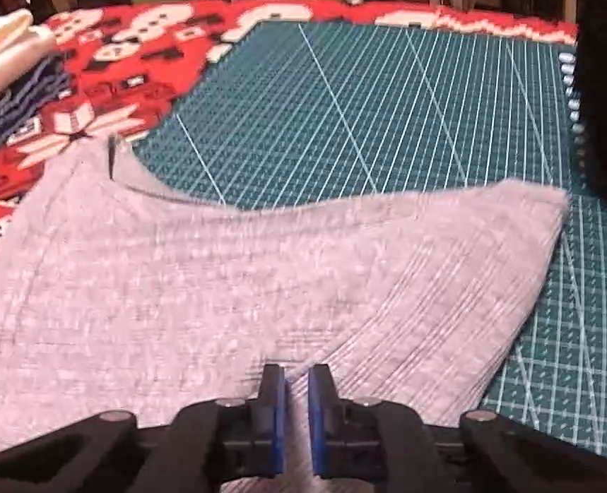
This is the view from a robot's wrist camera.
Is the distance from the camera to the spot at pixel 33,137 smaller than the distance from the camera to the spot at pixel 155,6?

Yes.

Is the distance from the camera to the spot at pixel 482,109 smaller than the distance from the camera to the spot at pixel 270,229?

No.

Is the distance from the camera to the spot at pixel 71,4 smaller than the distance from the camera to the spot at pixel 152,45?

No.

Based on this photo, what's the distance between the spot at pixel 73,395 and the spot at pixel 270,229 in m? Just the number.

0.105

